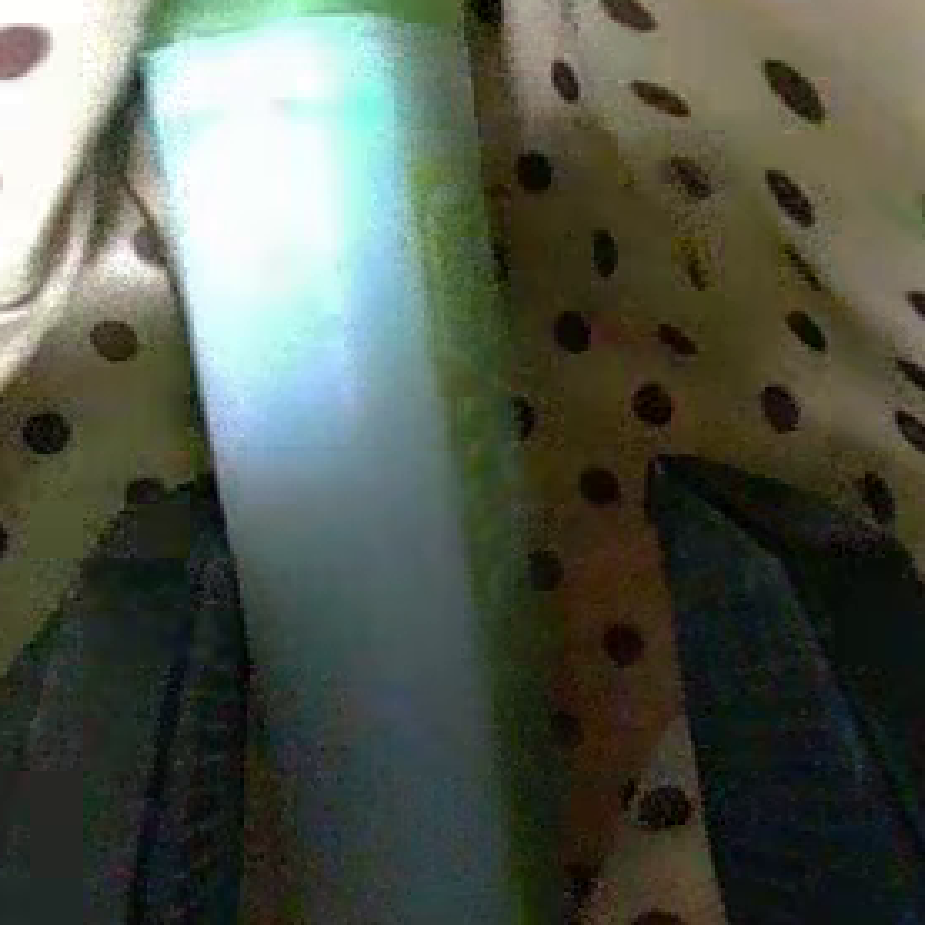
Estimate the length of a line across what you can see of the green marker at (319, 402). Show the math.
Physical size ≈ 2.0 cm
Edge pixels: (204, 417), (506, 380)
Apparent size = √((506 − 204)² + (417 − 380)²) = 304 px
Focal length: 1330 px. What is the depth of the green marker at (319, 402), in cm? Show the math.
Distance from the camera = focal length × physical size ÷ apparent size = 1330 × 2.0 ÷ 304 = 8.8 cm
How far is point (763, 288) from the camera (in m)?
0.097
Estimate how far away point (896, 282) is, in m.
0.084
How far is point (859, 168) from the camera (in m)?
0.077
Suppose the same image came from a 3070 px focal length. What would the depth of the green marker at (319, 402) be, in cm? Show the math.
Distance from the camera = focal length × physical size ÷ apparent size = 3070 × 2.0 ÷ 304 = 20.2 cm
